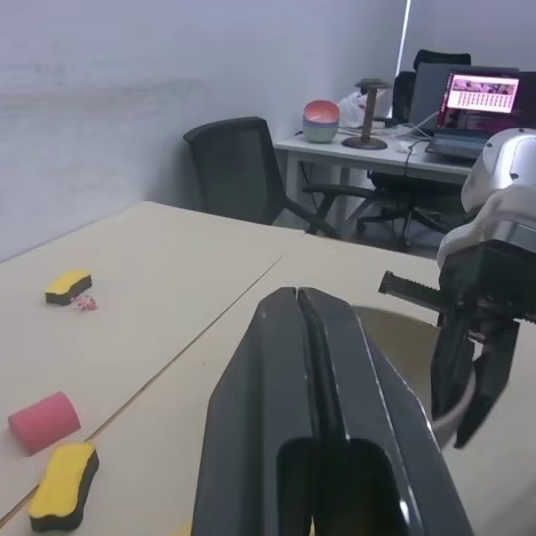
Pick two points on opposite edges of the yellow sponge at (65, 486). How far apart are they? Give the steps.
Actual size ≈ 3.8 cm
Edge pixels: (42, 480), (87, 493)
Size in pixels = √((87 − 42)² + (493 − 480)²) = 47 px
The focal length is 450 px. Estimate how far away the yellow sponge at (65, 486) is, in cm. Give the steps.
Distance from the camera = focal length × actual size / size in pixels = 450 × 3.8 / 47 = 36.4 cm
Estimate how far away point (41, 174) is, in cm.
75.9
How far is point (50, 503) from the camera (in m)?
0.332
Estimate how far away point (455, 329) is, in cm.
24.2
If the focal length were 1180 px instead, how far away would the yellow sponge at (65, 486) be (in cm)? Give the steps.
Distance from the camera = focal length × actual size / size in pixels = 1180 × 3.8 / 47 = 95.4 cm
